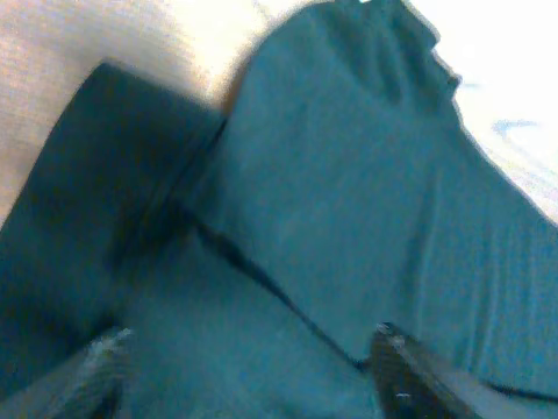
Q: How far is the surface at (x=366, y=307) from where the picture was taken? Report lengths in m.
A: The surface at (x=366, y=307) sits about 0.277 m away.
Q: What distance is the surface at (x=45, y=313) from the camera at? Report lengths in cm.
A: That's 16.9 cm.
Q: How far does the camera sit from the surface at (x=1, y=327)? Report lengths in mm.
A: Close to 159 mm.
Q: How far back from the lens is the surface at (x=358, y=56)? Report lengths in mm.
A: That's 326 mm.
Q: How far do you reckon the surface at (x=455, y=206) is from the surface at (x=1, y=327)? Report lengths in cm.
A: Close to 35.3 cm.
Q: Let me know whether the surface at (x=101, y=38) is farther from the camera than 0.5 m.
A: nope
